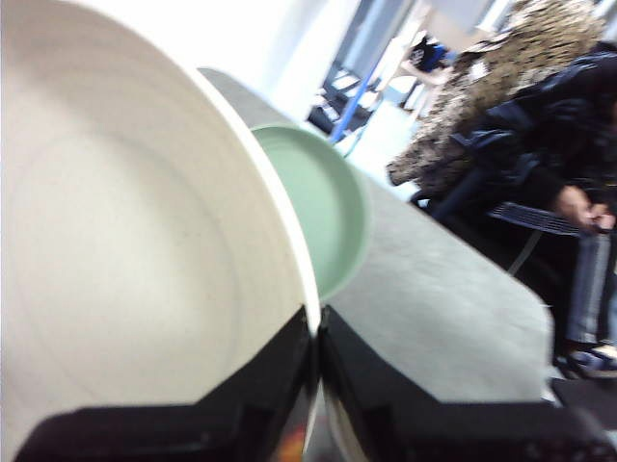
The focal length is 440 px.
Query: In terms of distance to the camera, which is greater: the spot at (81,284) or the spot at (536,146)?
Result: The spot at (536,146)
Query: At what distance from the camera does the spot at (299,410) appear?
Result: 10.1 centimeters
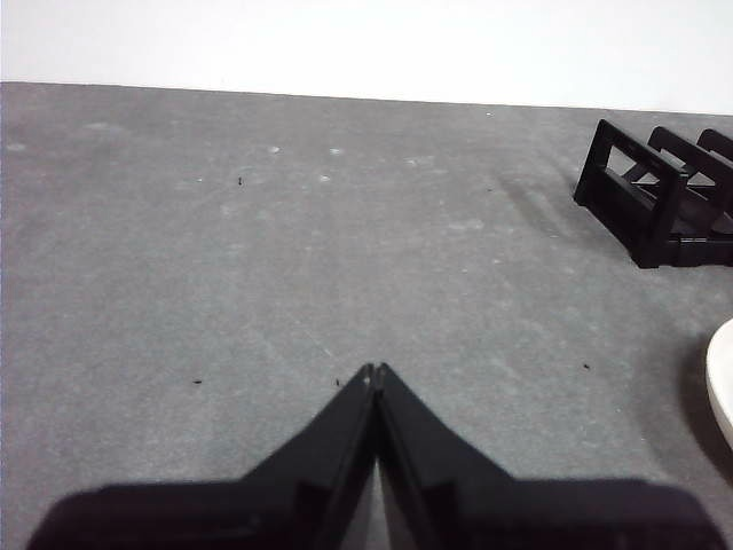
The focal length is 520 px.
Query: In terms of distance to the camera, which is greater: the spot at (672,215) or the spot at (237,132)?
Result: The spot at (237,132)
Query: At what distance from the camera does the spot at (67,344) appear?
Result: 28.9 centimeters
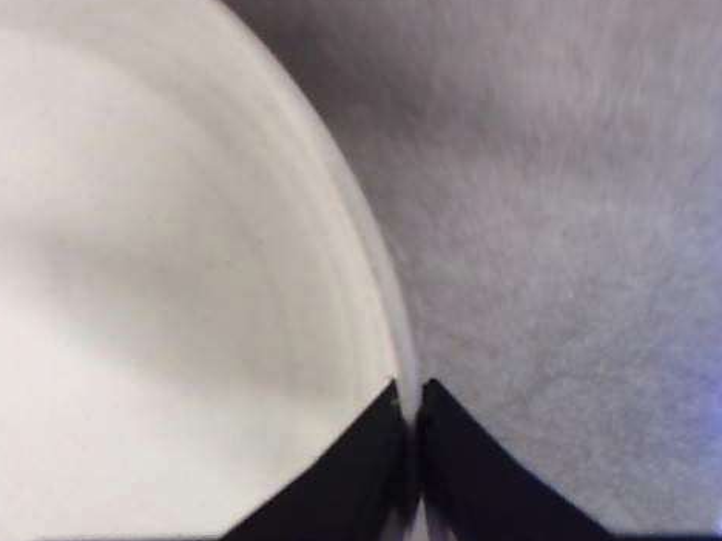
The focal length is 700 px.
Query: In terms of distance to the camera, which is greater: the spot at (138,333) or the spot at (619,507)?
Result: The spot at (619,507)
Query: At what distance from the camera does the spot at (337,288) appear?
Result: 14.7 centimeters
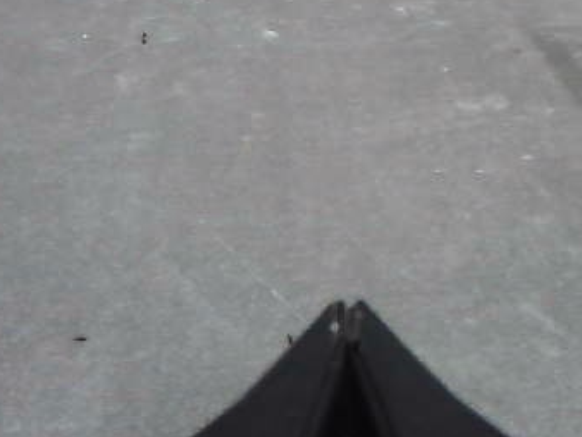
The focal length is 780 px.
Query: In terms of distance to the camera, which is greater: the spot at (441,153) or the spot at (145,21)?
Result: The spot at (145,21)
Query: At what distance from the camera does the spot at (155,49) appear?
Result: 46.7 centimeters
